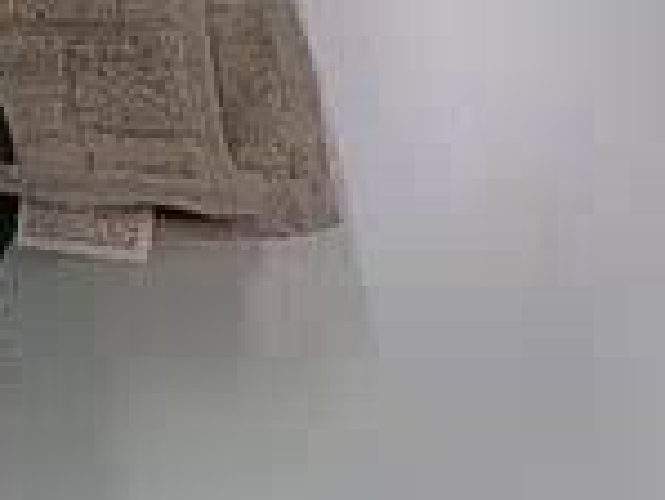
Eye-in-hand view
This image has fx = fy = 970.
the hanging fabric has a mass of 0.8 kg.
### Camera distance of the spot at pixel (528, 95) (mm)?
290 millimetres.

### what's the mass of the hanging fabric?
0.8 kg

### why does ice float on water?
ice is less dense than liquid water because water expands as it freezes.

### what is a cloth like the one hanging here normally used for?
a thick cloth like that is normally used for drying or wiping things.

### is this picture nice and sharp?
no, it's blurry and blocky with low resolution.

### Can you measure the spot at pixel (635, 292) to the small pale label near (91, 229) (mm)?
150 millimetres or so.

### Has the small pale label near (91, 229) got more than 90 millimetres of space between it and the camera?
yes

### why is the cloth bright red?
it isn't red, it's a brownish beige colour.

